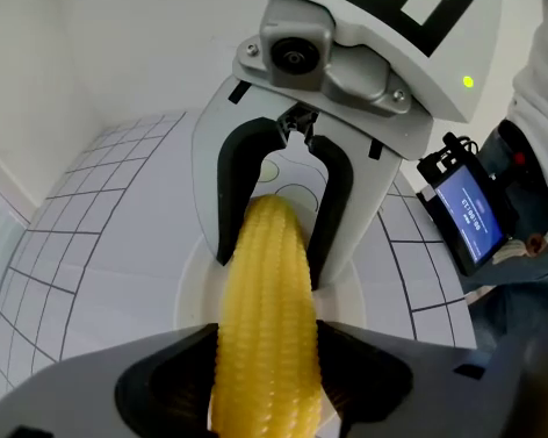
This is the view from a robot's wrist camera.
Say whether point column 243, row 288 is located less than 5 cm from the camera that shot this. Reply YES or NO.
NO
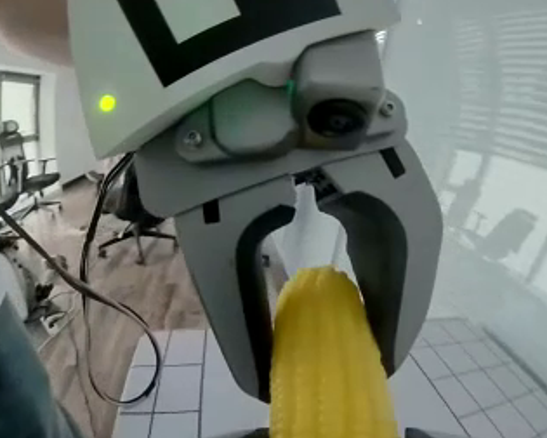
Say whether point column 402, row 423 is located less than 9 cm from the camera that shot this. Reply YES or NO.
NO
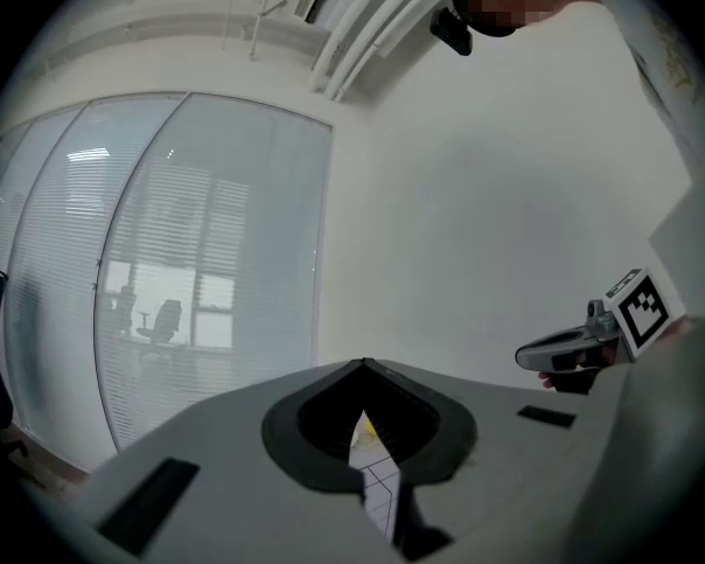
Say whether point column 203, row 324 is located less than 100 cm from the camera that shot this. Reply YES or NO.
YES
